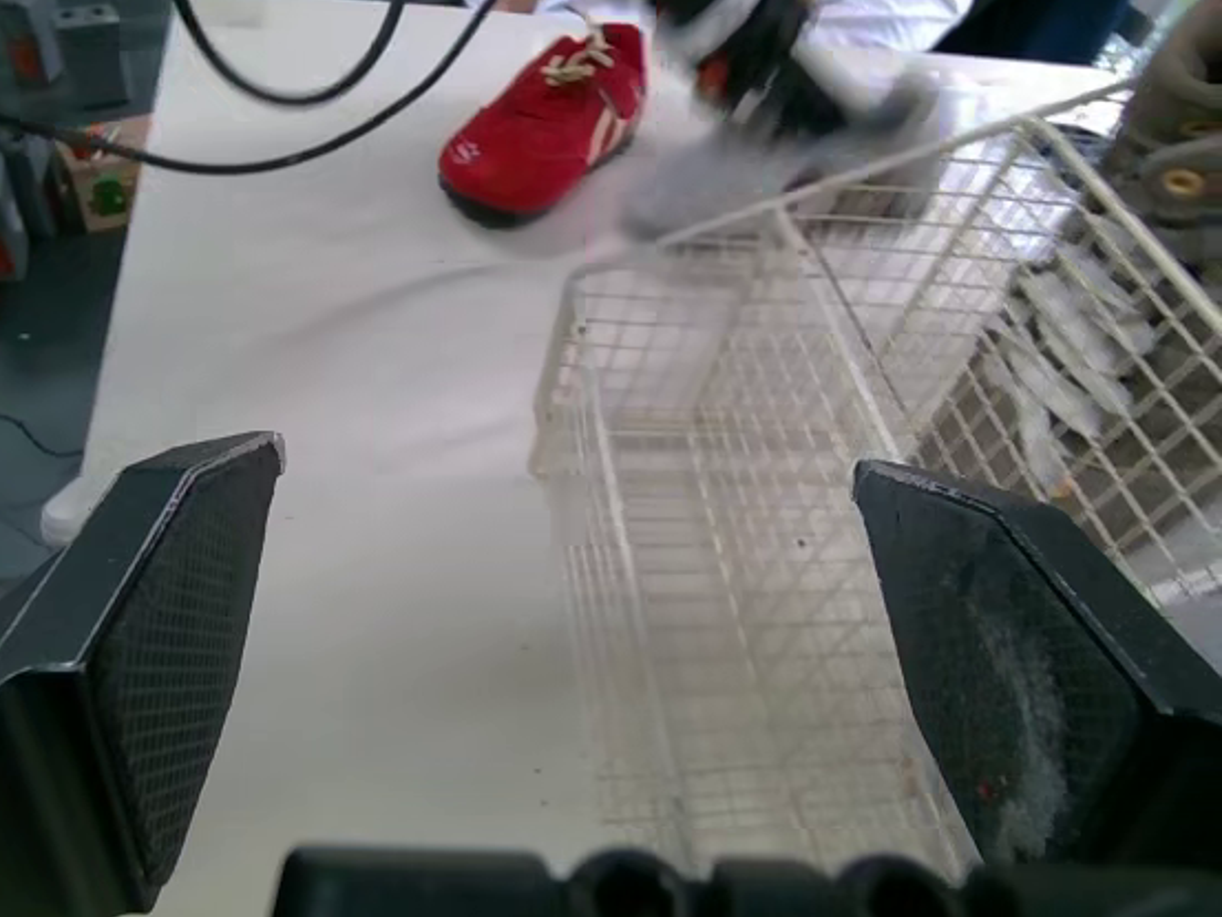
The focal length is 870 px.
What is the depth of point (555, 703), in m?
0.302
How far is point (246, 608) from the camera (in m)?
0.090
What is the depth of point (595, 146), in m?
0.494
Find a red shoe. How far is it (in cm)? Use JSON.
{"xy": [562, 120], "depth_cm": 47.4}
